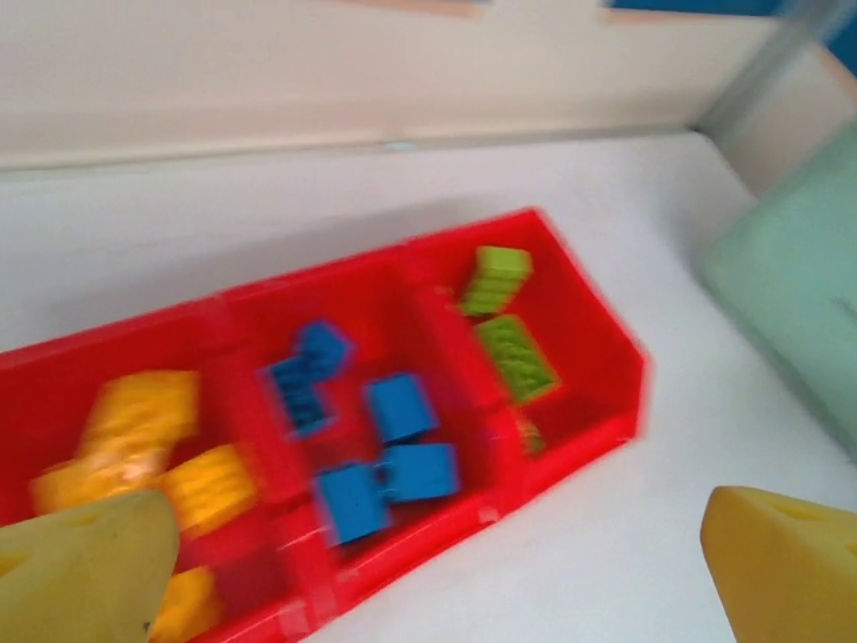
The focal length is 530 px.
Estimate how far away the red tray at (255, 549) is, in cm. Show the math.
Actual size ≈ 18.1 cm
Edge pixels: (276, 278), (366, 596)
Apparent size = √((366 - 276)² + (596 - 278)²) = 330 px
Distance from the camera = focal length × actual size / apparent size = 530 × 18.1 / 330 = 29.1 cm
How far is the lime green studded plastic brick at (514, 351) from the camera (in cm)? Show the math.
Actual size ≈ 6.8 cm
Edge pixels: (494, 317), (540, 394)
Apparent size = √((540 - 494)² + (394 - 317)²) = 90 px
Distance from the camera = focal length × actual size / apparent size = 530 × 6.8 / 90 = 40.0 cm
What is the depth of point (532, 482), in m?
0.325
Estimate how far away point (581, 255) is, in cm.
49.7
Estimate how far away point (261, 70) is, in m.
0.404
